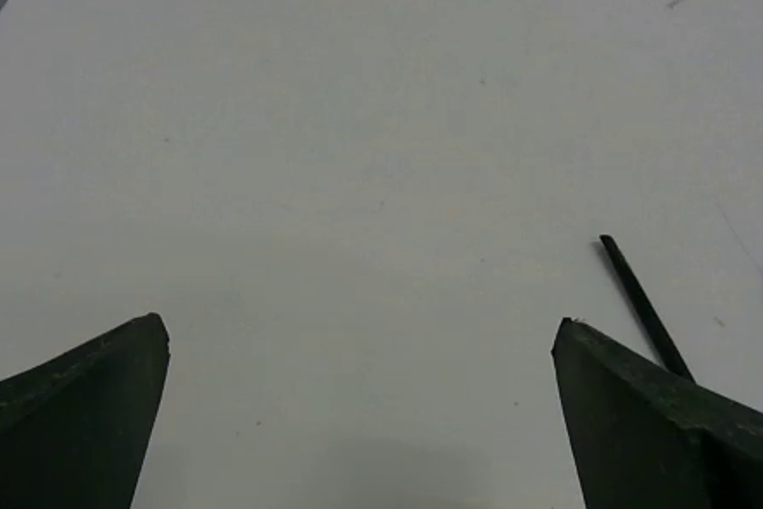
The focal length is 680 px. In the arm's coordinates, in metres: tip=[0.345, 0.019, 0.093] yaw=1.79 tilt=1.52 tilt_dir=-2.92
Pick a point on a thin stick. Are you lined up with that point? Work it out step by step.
Thin stick: at (653, 326)
Going straight down, the gripper lands at: (382, 470)
Offset right in the picture: about 0.097 m
Offset up in the picture: about 0.047 m
Picture right, in the arm's axes = (cos(yaw), sin(yaw)) = (cos(1.79), sin(1.79)) = (-0.217, 0.976)
Picture up, in the arm's axes = (-sin(yaw), cos(yaw)) = (-0.976, -0.217)
Move = offset right * picture right + offset up * picture up = 0.097 * (-0.217, 0.976) + 0.047 * (-0.976, -0.217) = (-0.067, 0.084) m
New position = tip + move = (0.345, 0.019) + (-0.067, 0.084) = (0.278, 0.103) m
Length of the move = sqrt((-0.067)^2 + 0.084^2) = 0.107 m
Lined up (within 0.02 m)? 0.107 >= 0.02, so no
